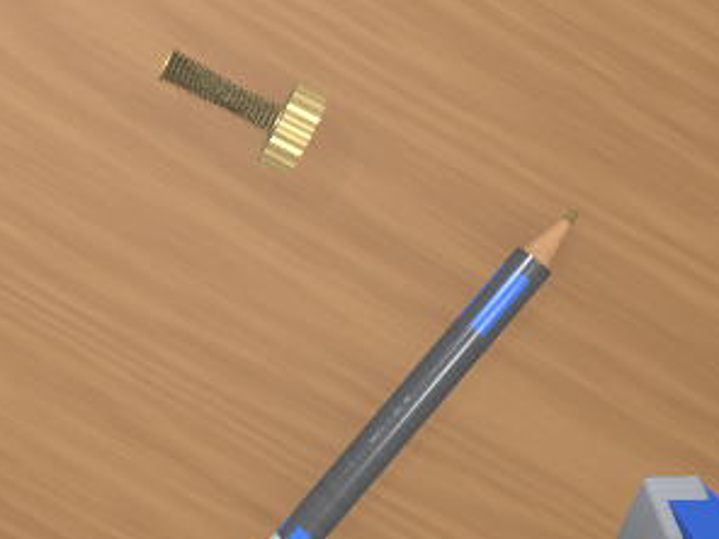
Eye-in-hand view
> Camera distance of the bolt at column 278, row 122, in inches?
8 in
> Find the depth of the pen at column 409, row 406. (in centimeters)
22 cm
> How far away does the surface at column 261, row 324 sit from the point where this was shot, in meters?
0.22 m
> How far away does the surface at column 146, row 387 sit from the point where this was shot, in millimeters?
221 mm
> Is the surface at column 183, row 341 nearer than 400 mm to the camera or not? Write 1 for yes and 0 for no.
1
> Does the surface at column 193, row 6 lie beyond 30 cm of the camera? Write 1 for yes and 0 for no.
0
